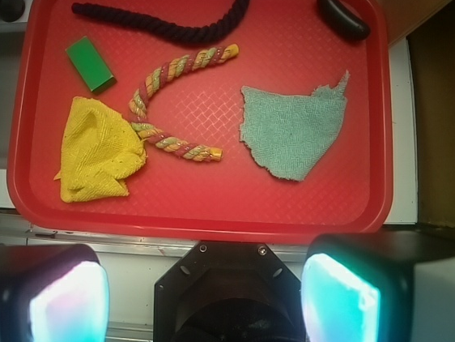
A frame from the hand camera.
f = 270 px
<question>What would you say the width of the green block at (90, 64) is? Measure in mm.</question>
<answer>I'd estimate 31 millimeters.</answer>
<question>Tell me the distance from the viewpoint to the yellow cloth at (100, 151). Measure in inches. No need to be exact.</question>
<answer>11 inches from the camera.</answer>
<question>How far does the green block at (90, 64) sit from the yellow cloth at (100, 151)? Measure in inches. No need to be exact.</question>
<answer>I get 4 inches.</answer>
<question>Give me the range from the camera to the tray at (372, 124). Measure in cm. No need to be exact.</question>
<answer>Looks like 28 centimeters.</answer>
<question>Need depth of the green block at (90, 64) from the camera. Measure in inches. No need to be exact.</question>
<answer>Estimated at 11 inches.</answer>
